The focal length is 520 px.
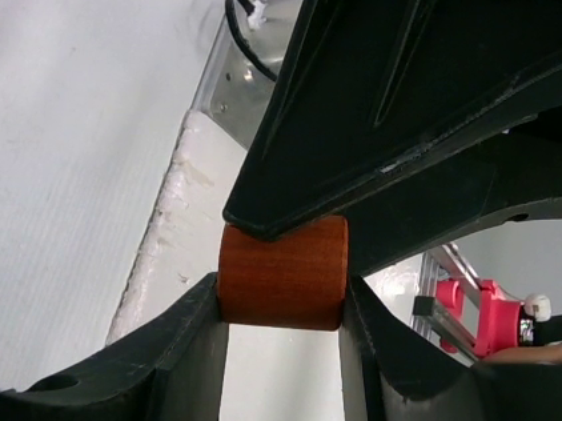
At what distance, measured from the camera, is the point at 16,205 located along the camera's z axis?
0.943ft

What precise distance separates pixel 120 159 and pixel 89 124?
0.029m

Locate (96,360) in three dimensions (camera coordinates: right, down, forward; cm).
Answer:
(-3.0, 2.4, 8.5)

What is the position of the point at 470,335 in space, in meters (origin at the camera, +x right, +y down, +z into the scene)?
(0.355, 0.232, 0.945)

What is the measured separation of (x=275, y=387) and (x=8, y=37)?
1.135ft

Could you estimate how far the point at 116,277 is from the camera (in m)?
0.338

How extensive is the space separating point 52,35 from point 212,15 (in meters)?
0.147

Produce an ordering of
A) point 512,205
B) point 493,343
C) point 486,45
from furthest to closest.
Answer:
point 493,343 > point 512,205 > point 486,45

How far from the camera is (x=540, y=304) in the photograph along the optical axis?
0.990 m

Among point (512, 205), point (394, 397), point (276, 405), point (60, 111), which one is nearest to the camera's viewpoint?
point (394, 397)

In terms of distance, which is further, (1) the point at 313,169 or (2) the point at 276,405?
(2) the point at 276,405

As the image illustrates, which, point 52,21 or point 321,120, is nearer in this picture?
point 321,120

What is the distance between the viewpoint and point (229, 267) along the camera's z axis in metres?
0.134

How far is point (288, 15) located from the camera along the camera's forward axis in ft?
1.552

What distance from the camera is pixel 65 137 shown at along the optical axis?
31.5cm

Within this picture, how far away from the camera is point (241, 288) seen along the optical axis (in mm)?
133

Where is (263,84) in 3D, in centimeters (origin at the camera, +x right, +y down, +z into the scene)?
(-1.6, -11.2, 46.6)

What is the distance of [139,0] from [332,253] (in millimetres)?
310

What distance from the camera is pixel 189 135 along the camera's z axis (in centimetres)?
39.7

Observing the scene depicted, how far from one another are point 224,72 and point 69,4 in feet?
0.430

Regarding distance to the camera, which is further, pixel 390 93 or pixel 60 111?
pixel 60 111

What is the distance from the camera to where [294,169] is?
13.3 cm

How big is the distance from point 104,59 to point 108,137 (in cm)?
5.2
